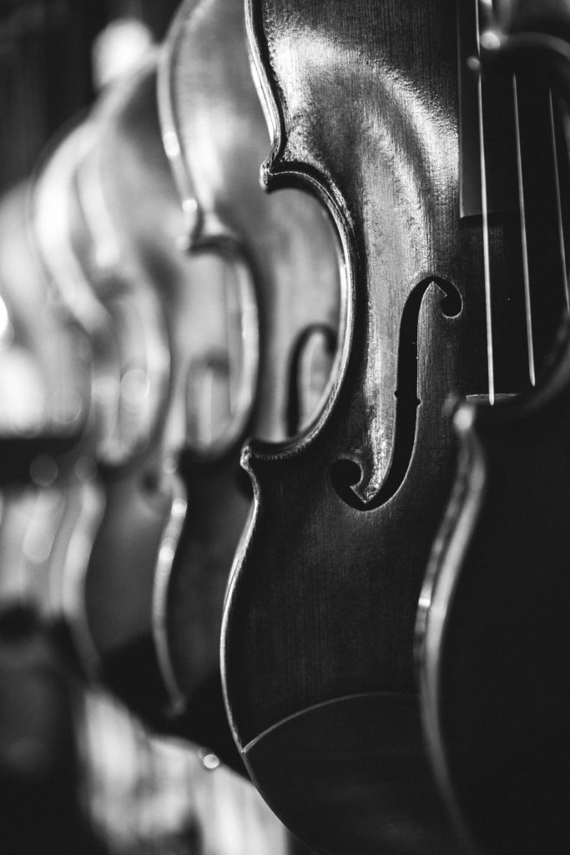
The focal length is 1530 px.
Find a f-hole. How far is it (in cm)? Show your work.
Pixel: (402, 400)
Edge pixels: (361, 509), (441, 279)
Apparent span = sqrt((441 - 361)^2 + (509 - 279)^2) = 244 px
True span: about 7.3 cm
Distance from the camera = focal length * true span / apparent span = 1530 * 7.3 / 244 = 45.8 cm
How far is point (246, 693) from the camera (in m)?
0.452
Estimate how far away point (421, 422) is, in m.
0.453
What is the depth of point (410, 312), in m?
0.459
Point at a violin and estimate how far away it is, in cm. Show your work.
Pixel: (179, 366)
Edge pixels: (153, 54), (158, 725)
Apparent span = sqrt((158 - 153)^2 + (725 - 54)^2) = 671 px
True span: about 32.1 cm
Distance from the camera = focal length * true span / apparent span = 1530 * 32.1 / 671 = 73.2 cm
